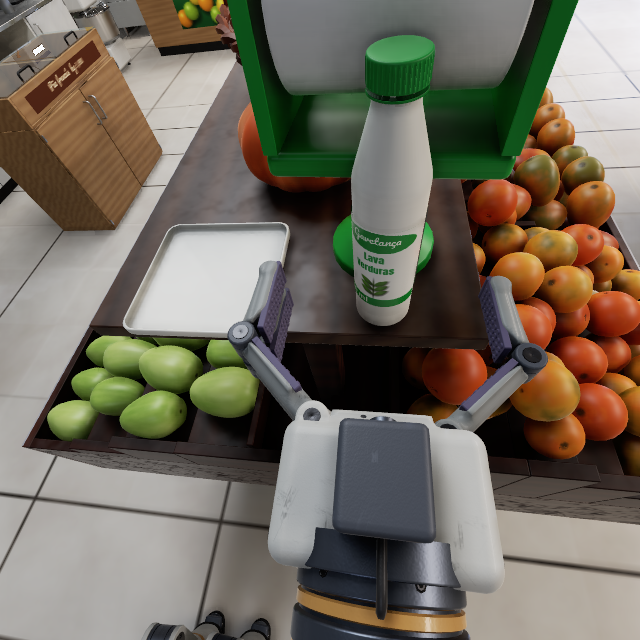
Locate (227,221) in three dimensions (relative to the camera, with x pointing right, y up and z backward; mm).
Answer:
(-122, 130, -440)

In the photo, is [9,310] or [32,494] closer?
[32,494]

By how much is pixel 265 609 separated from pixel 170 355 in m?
1.140

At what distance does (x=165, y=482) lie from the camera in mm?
1481

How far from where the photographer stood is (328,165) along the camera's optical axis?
25.2cm

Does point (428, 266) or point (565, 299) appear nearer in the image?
point (428, 266)

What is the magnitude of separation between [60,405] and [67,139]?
2.127m

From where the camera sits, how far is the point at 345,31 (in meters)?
0.186

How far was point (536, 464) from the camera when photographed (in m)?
0.415

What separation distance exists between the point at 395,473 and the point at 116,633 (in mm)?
1733

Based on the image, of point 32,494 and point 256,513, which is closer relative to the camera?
point 256,513

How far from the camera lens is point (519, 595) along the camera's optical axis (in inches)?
45.09

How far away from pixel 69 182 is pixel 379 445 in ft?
9.180

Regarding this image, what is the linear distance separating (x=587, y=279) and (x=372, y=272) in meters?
0.411

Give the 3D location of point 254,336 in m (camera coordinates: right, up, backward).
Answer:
(-0.034, -0.009, -0.176)

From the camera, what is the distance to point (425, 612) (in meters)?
0.105

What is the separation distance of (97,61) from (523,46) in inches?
123.50

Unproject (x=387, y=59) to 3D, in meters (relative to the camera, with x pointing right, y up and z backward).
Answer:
(0.031, 0.121, -0.155)

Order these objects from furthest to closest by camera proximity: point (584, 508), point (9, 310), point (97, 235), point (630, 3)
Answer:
point (630, 3), point (97, 235), point (9, 310), point (584, 508)

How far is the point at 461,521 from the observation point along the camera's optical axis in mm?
117

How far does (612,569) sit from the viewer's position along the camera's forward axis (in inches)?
45.42

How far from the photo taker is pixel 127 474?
4.984 feet

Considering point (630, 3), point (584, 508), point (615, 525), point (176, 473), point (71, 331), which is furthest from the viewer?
point (630, 3)
